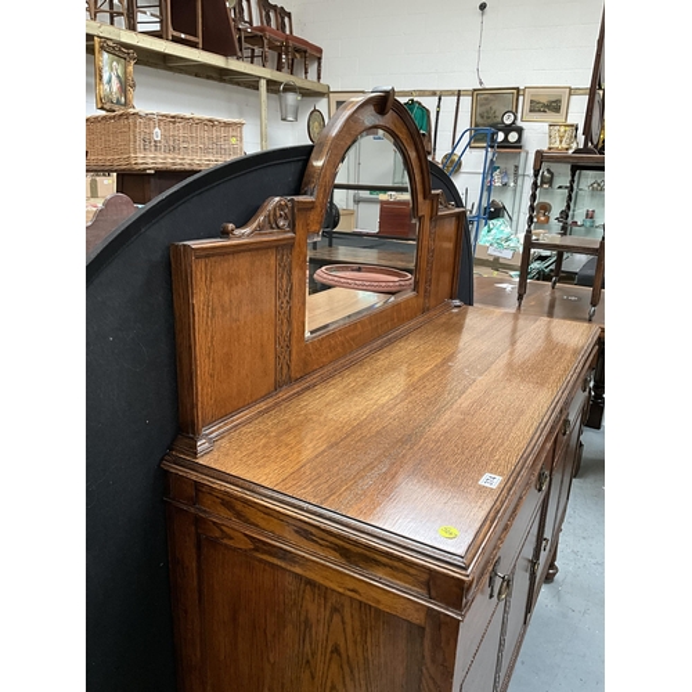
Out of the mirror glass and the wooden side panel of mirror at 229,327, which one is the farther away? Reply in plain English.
The more distant is the mirror glass.
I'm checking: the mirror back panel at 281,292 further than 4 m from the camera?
No.
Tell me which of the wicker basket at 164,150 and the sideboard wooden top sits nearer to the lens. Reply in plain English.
The closer one is the sideboard wooden top.
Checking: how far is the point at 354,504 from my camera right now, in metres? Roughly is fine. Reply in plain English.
1.7 m.
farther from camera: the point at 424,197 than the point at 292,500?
Yes.
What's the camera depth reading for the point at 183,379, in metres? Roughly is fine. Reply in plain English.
I'd estimate 1.8 m.
